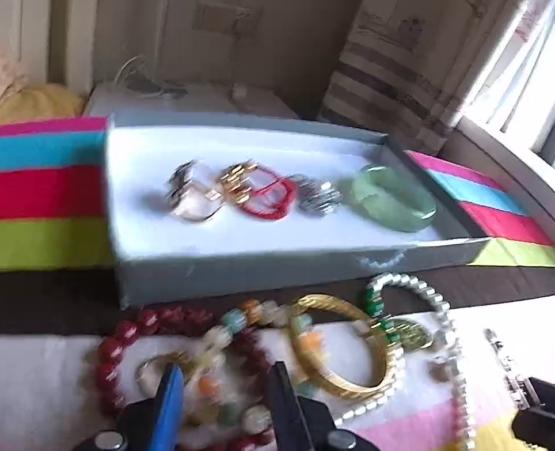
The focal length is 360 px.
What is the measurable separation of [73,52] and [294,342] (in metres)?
0.924

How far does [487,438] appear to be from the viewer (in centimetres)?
15.4

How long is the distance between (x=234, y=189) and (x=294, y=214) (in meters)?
0.046

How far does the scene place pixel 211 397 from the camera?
0.125 metres

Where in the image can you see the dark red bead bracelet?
[187,386]

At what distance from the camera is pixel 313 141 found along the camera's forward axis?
350 mm

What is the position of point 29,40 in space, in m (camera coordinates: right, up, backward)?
(-0.604, 0.521, -0.666)

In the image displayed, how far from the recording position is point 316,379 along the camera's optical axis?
148 mm

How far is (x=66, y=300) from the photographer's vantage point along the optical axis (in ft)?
0.495

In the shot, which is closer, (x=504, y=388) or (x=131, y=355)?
(x=131, y=355)

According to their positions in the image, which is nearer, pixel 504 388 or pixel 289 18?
pixel 504 388

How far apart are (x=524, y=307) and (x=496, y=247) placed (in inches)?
3.40

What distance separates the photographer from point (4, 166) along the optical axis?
0.223 metres

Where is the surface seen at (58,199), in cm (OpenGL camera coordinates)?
(-14.6, 2.3, -20.9)

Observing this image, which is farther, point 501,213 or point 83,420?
point 501,213

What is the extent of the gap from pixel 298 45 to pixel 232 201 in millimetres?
917

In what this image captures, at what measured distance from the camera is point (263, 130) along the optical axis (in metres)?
0.323

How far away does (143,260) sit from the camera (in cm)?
14.3
